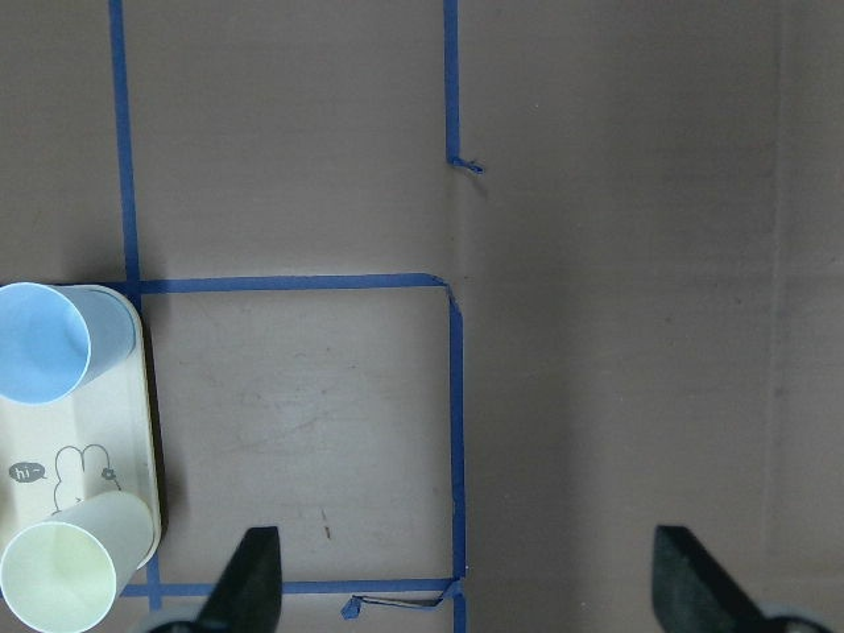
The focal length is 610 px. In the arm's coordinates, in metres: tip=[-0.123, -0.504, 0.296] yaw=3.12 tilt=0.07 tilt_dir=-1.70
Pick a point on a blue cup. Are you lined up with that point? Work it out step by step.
Blue cup: pixel (62, 335)
Spot straight below the gripper: (442, 375)
Gap right in the picture ~ -0.282 m
Gap up in the picture ~ 0.038 m
Picture right, in the arm's axes = (cos(yaw), sin(yaw)) = (cos(3.12), sin(3.12)) = (-1.000, 0.022)
Picture up, in the arm's axes = (-sin(yaw), cos(yaw)) = (-0.022, -1.000)
Move = gap right * picture right + gap up * picture up = -0.282 * (-1.000, 0.022) + 0.038 * (-0.022, -1.000) = (0.281, -0.044) m
New position = tip + move = (-0.123, -0.504) + (0.281, -0.044) = (0.158, -0.548) m
Distance to move = sqrt(0.281**2 + (-0.044)**2) = 0.284 m
Lined up (within 0.02 m)? 0.284 >= 0.02, so no
